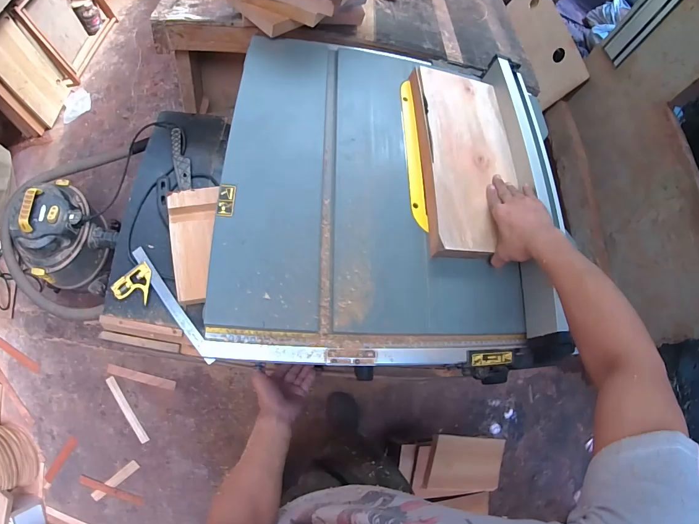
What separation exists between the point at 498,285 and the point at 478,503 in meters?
0.895

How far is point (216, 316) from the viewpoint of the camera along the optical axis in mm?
475

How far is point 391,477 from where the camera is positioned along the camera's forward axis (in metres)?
0.610

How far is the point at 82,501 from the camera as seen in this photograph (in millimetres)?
952

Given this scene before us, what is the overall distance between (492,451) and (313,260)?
939 millimetres

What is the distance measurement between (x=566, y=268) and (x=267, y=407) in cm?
47.0

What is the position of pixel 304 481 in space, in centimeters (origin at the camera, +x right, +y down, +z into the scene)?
(-8.0, 39.7, 60.3)

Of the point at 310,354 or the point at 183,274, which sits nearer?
the point at 310,354

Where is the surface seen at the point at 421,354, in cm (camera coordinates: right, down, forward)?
(10.7, 13.7, 54.8)

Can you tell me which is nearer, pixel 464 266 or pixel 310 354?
pixel 310 354

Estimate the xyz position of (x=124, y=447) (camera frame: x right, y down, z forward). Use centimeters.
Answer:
(-79.3, 66.2, 106.2)

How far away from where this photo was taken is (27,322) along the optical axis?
3.428 ft

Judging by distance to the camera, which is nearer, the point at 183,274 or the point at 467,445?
the point at 183,274

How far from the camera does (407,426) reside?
1.293 m

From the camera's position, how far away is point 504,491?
1362 mm

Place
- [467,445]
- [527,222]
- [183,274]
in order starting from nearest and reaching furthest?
1. [527,222]
2. [183,274]
3. [467,445]

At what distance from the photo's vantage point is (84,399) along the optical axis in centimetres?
106.2

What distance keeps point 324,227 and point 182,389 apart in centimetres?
97.6

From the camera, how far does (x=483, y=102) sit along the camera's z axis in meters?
0.680

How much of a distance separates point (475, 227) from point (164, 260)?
644 mm

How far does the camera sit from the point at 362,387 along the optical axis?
4.317ft

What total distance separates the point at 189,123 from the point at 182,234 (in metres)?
0.358

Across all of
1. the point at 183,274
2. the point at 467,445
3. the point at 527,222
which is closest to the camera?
the point at 527,222
